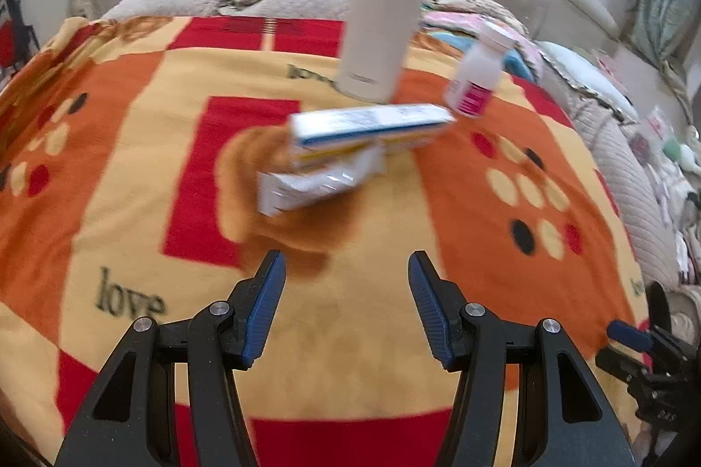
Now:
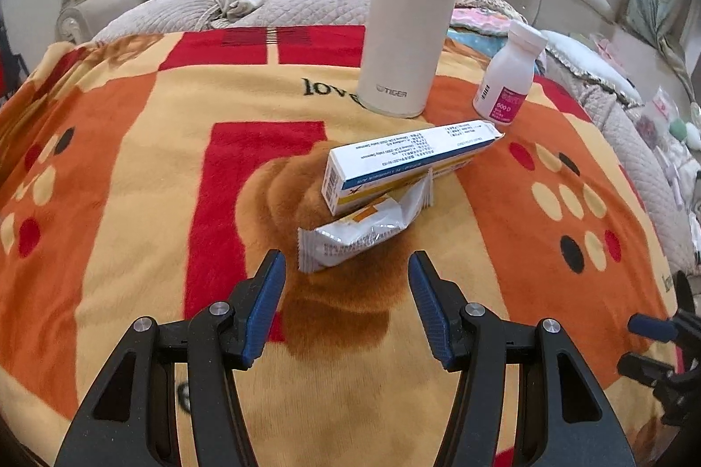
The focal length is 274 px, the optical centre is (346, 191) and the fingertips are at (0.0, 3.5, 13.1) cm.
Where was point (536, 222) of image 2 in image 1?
[488, 203]
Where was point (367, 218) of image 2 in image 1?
[318, 172]
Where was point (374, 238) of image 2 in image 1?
[324, 190]
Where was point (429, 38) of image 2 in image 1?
[397, 34]
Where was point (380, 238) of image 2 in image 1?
[329, 190]
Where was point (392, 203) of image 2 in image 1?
[343, 164]
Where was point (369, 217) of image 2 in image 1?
[321, 172]
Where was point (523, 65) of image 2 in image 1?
[490, 63]
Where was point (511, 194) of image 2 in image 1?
[465, 175]
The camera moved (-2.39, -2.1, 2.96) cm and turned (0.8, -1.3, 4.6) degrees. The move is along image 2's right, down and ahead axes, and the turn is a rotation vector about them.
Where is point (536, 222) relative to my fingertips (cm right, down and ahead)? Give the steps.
Same point in image 1: (488, 203)
Lens distortion: too large to triangulate
Estimated depth ≈ 17.3 cm
Right of the camera ≈ 14.7 cm
Down from the camera ≈ 2.4 cm
From the fingertips = (right, down, depth) − fingertips = (14.7, 2.4, 17.3) − (0.0, 3.5, 13.1) = (14.7, -1.1, 4.2) cm
Would the fingertips close on that exact spot? no
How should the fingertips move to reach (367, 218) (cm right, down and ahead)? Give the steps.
Same point in image 1: (318, 172)
Lens distortion: small
Without the rotation = (318, 172) rotated by (-0.8, 1.3, -4.6) degrees = (323, 178)
Shift in x = 323 − 367 = -44 px
Pixels from centre = 323 − 346 = -23 px
Depth = (focal length × move right − pixels from centre × move ahead) / shift = (274 × (-2.39) − (-23) × 2.96) / (-44) = (-654.86 − (-68.08)) / (-44) = -586.78 / (-44) = 13.3 cm
Right of the camera = (x − centre x) × depth / focal length = (367 − 346) × 13.3 / 274 = 1.0 cm
Down from the camera = (y − centre y) × depth / focal length = (218 − 191) × 13.3 / 274 = 1.3 cm
From the fingertips = (right, down, depth) − fingertips = (1.0, 1.3, 13.3) − (0.0, 3.5, 13.1) = (1.0, -2.2, 0.2) cm
Would the fingertips close on that exact spot? no
